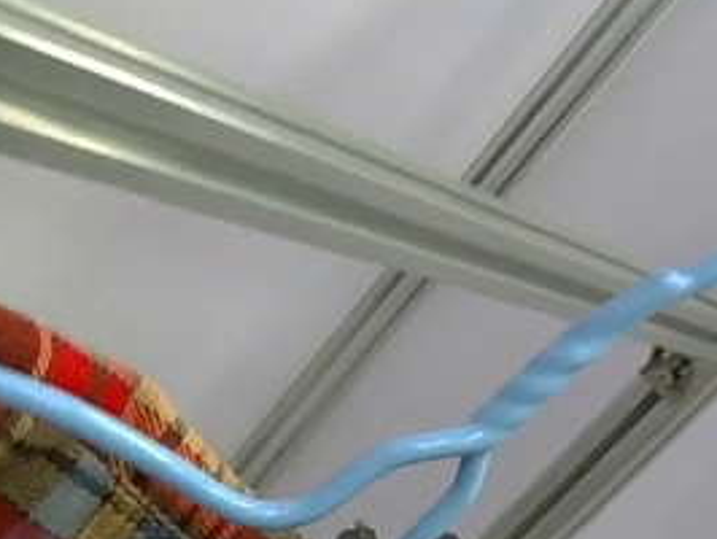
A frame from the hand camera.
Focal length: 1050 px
<question>Give me the difference in range between pixel 386,76 and pixel 664,330, the first being farther. (in inches)</question>
<answer>9.4 inches</answer>
<question>For my depth test, please say which of pixel 181,508 and pixel 173,311 is the farther object.</question>
<answer>pixel 173,311</answer>
<question>How much distance lies between pixel 597,30 and pixel 664,330, point to point? (in inches)</question>
<answer>15.3 inches</answer>
